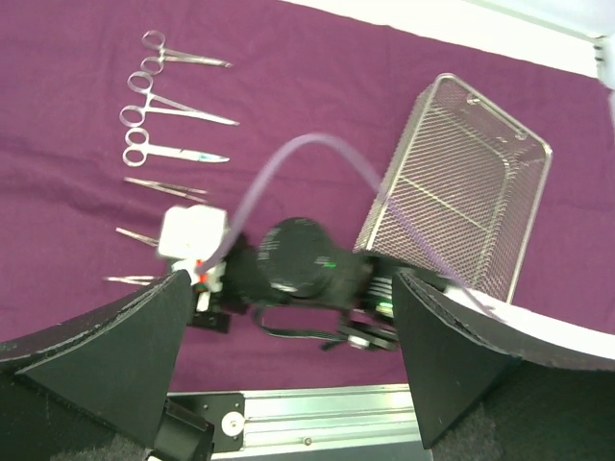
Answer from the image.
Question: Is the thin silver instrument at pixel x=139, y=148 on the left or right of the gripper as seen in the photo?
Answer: left

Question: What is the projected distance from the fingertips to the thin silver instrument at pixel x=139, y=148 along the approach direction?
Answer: 32cm

